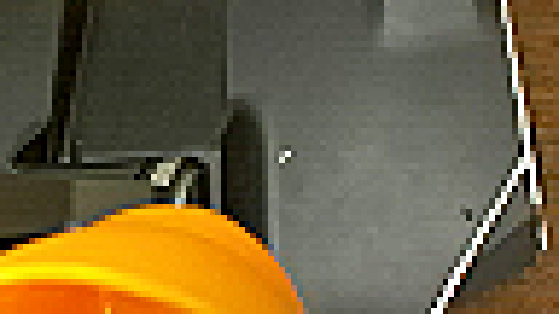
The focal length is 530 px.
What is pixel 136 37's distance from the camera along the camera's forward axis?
0.559 metres

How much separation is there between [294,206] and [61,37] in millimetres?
321

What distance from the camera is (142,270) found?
92 millimetres

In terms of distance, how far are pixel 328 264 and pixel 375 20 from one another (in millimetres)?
204

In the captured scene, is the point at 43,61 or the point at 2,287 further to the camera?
the point at 43,61

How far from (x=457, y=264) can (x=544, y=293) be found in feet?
0.684

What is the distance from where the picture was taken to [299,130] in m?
0.444

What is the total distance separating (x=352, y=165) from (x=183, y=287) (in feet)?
1.142

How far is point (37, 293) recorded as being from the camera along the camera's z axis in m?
0.125

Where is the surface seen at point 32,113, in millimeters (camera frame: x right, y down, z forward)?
(-260, -46, 524)

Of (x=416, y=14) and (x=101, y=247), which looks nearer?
(x=101, y=247)

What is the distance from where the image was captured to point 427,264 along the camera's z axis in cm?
40.3

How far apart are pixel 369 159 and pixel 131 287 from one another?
0.355 meters

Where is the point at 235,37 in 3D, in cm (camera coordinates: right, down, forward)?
(-4.0, -10.9, 47.5)

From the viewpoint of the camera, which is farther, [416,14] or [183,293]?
[416,14]

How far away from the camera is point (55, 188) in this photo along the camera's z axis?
11.15 inches

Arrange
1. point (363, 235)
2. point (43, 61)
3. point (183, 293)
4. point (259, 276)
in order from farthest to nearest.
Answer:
point (43, 61)
point (363, 235)
point (259, 276)
point (183, 293)

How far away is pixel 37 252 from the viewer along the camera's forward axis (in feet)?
0.307

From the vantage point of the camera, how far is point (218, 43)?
0.520m

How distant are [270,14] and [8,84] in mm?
302

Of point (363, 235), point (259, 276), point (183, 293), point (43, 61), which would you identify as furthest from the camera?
point (43, 61)

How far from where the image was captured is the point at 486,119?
418mm

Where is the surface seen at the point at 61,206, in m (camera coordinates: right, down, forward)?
(-0.124, 0.029, 0.288)
